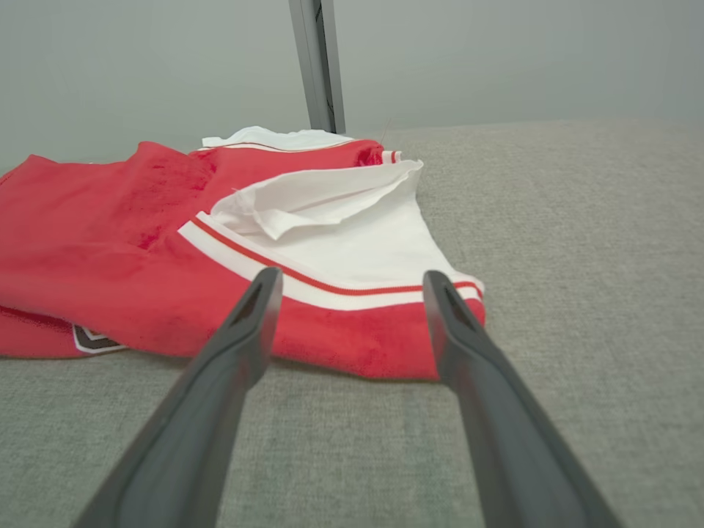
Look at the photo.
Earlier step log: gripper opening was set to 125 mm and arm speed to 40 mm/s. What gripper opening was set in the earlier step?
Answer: 125 mm
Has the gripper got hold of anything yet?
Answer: No, it doesn't appear to be holding anything.
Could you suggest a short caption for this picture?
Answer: Robot gripper facing a crumpled piece of clothing
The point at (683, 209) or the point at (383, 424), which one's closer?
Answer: point at (383, 424)
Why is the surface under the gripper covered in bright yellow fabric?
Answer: It isn't yellow; it's grey.
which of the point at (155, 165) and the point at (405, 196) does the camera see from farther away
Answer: point at (155, 165)
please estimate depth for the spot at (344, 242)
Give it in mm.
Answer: 192
